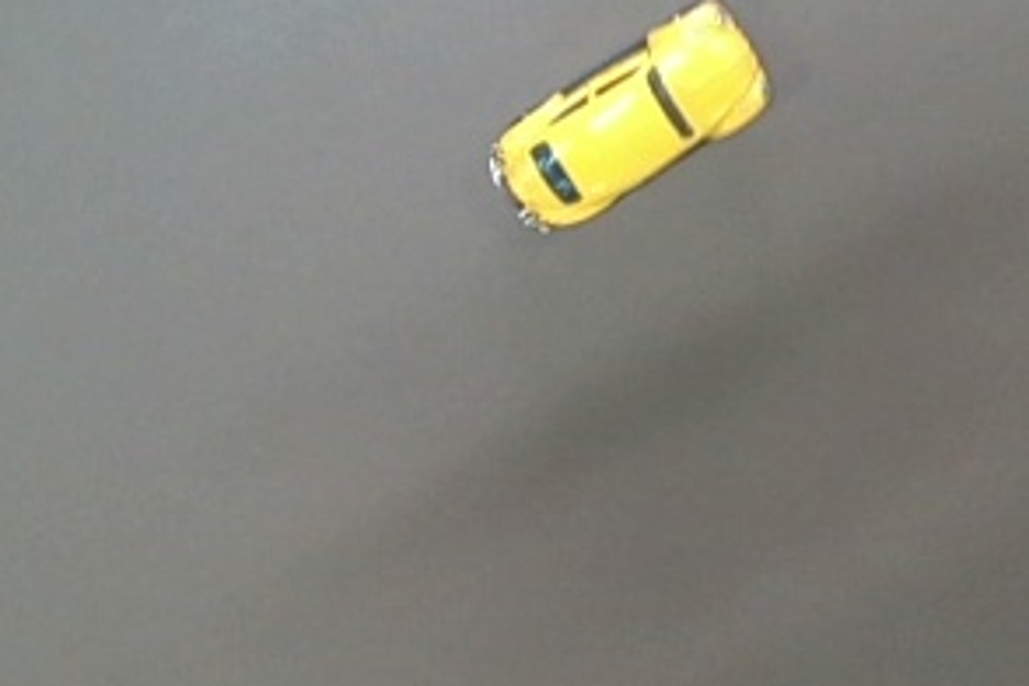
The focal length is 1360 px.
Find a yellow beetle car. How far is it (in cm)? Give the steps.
Pixel: (680, 89)
Edges: (511, 195), (752, 45)
Size in pixels = √((752 - 511)² + (195 - 45)²) = 284 px
True size ≈ 10.6 cm
Depth = focal length × true size / size in pixels = 1360 × 10.6 / 284 = 50.8 cm
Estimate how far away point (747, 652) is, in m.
0.59
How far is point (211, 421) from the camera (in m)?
0.55
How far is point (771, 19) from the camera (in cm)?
52.6
